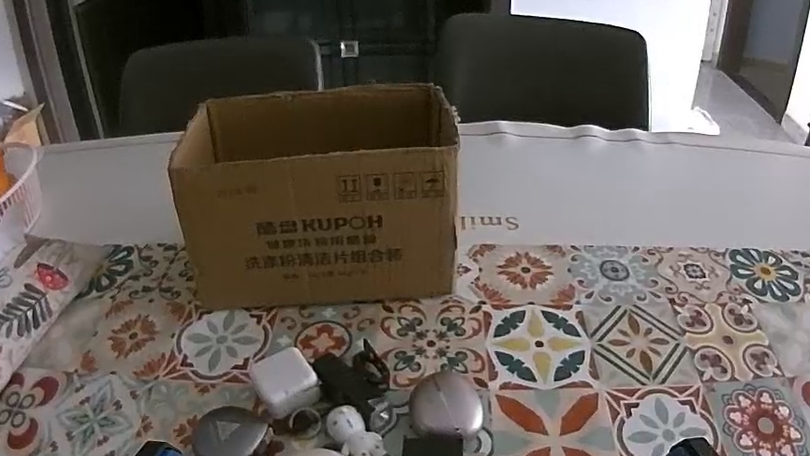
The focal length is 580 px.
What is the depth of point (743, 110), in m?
2.811
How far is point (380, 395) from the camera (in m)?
0.414
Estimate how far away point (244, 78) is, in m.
0.843
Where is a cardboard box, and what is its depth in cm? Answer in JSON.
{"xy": [302, 197], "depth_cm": 44.5}
